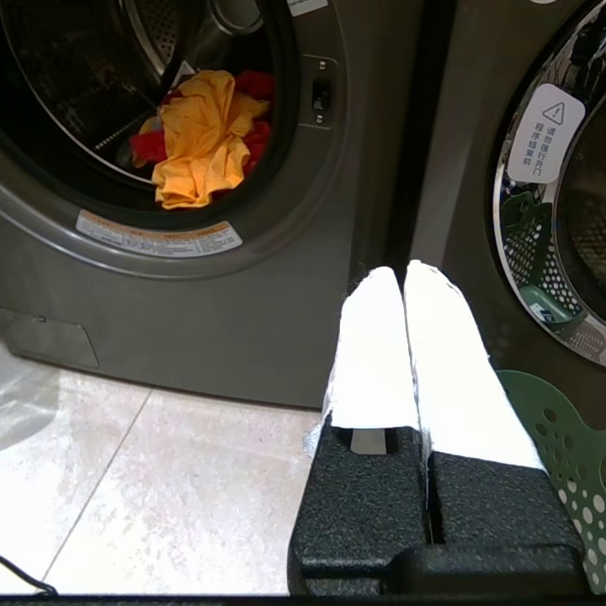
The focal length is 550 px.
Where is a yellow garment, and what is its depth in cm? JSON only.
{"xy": [206, 116], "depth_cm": 78.5}
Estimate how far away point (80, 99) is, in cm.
94.3
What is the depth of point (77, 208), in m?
0.775
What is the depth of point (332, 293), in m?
0.772
